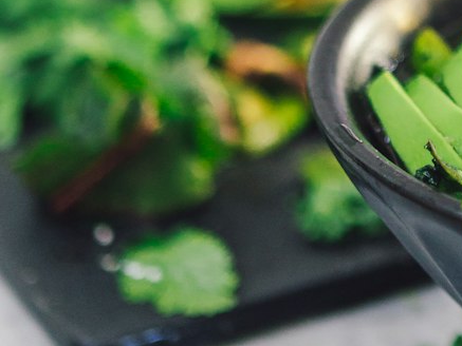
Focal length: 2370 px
* **width of the green herb garnish at (180, 273) in scene:** 3.5 centimetres
* **camera range to the green herb garnish at (180, 273):** 69.6 centimetres
